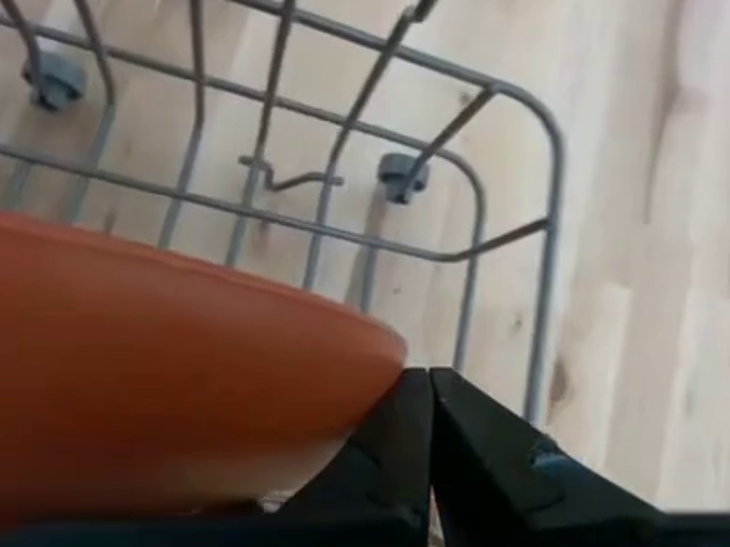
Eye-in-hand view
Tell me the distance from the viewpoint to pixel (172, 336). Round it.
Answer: I'd estimate 7 centimeters.
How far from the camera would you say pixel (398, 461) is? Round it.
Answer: 7 centimeters or so.
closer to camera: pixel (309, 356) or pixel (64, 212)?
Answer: Pixel (309, 356) is closer.
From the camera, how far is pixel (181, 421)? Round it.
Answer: Depth: 8 centimeters.
